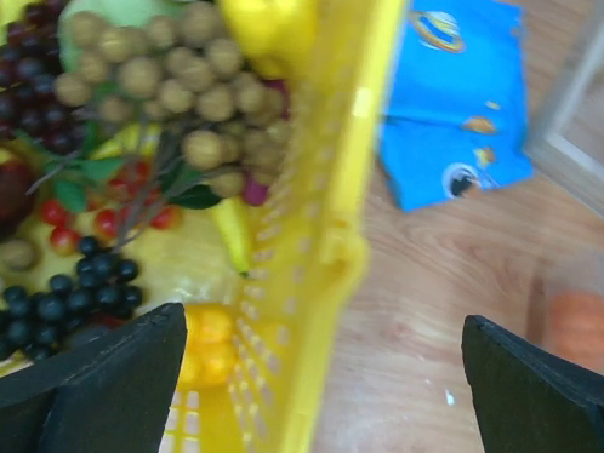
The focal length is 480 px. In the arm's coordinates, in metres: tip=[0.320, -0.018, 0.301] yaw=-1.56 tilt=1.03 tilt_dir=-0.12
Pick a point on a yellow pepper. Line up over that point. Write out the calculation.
Yellow pepper: pixel (269, 5)
Spot straight below the gripper: (295, 321)
Offset right in the picture ≈ -0.013 m
Offset up in the picture ≈ 0.206 m
Picture right, in the arm's axes = (cos(yaw), sin(yaw)) = (cos(-1.56), sin(-1.56)) = (0.011, -1.000)
Picture up, in the arm's axes = (-sin(yaw), cos(yaw)) = (1.000, 0.011)
Move = offset right × picture right + offset up × picture up = -0.013 × (0.011, -1.000) + 0.206 × (1.000, 0.011) = (0.206, 0.015) m
New position = tip + move = (0.320, -0.018) + (0.206, 0.015) = (0.526, -0.003) m
Length of the move = √(0.206² + 0.015²) = 0.207 m
Already lined up (within 0.02 m)? 0.207 ≥ 0.02, so no
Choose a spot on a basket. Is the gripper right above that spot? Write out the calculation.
Basket: pixel (234, 449)
Spot straight below the gripper: (295, 321)
Offset right in the picture ≈ -0.022 m
Offset up in the picture ≈ -0.071 m
Picture right, in the arm's axes = (cos(yaw), sin(yaw)) = (cos(-1.56), sin(-1.56)) = (0.011, -1.000)
Picture up, in the arm's axes = (-sin(yaw), cos(yaw)) = (1.000, 0.011)
Move = offset right × picture right + offset up × picture up = -0.022 × (0.011, -1.000) + (-0.071) × (1.000, 0.011) = (-0.071, 0.021) m
New position = tip + move = (0.320, -0.018) + (-0.071, 0.021) = (0.249, 0.003) m
Length of the move = √((-0.071)² + 0.021²) = 0.074 m
Lined up (within 0.02 m)? 0.074 ≥ 0.02, so no
